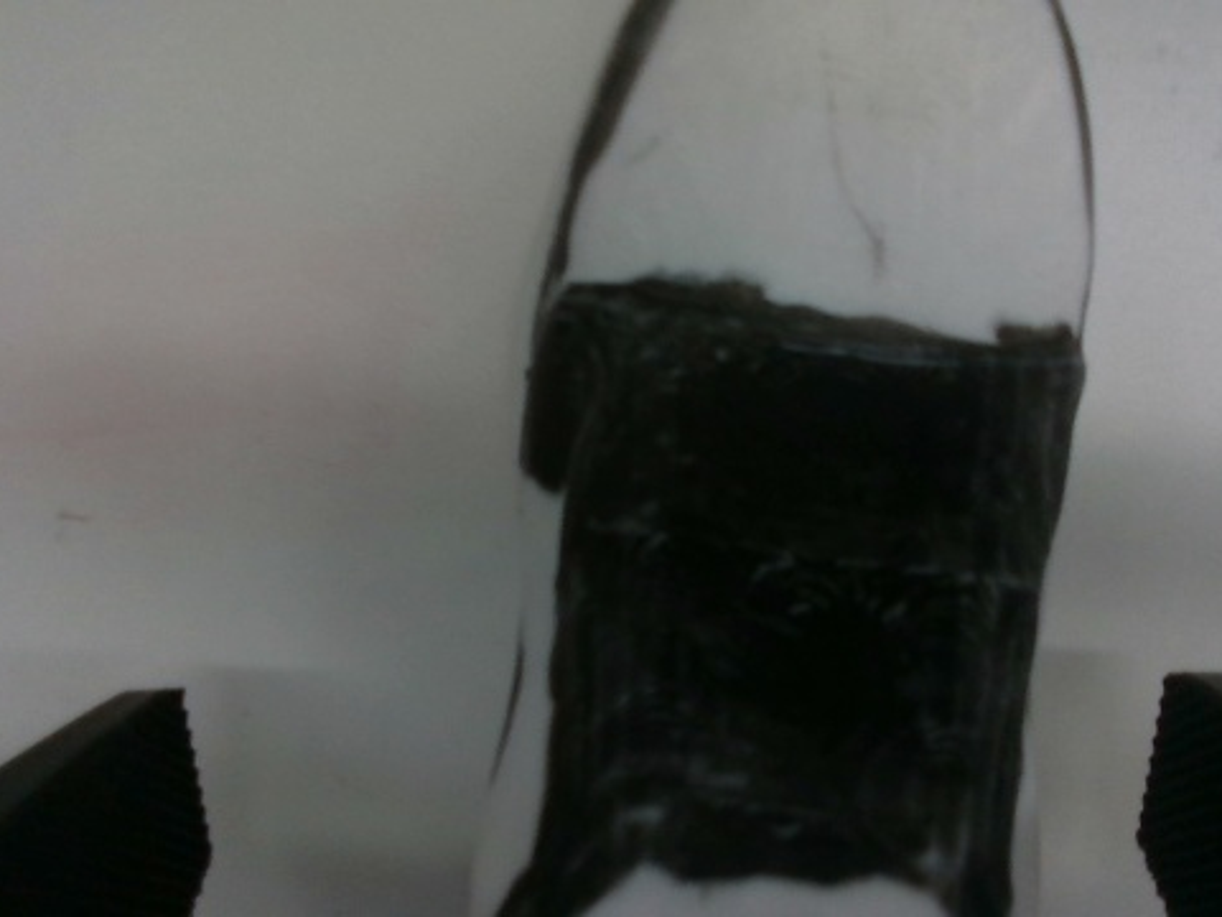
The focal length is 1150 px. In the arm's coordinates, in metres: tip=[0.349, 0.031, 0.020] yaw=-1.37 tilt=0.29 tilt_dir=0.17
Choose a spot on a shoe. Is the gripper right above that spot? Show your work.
Shoe: at (800, 510)
Going straight down, the gripper lands at: (680, 727)
Error right in the picture ≈ 0.005 m
Error up in the picture ≈ 0.032 m
Picture right, in the arm's axes = (cos(yaw), sin(yaw)) = (cos(-1.37), sin(-1.37)) = (0.199, -0.980)
Picture up, in the arm's axes = (-sin(yaw), cos(yaw)) = (0.980, 0.199)
Move = error right × picture right + error up × picture up = 0.005 × (0.199, -0.980) + 0.032 × (0.980, 0.199) = (0.032, 0.001) m
Target = tip + move = (0.349, 0.031) + (0.032, 0.001) = (0.381, 0.032) m
Distance to move = √(0.032² + 0.001²) = 0.032 m
Lined up (within 0.02 m)? 0.032 ≥ 0.02, so no
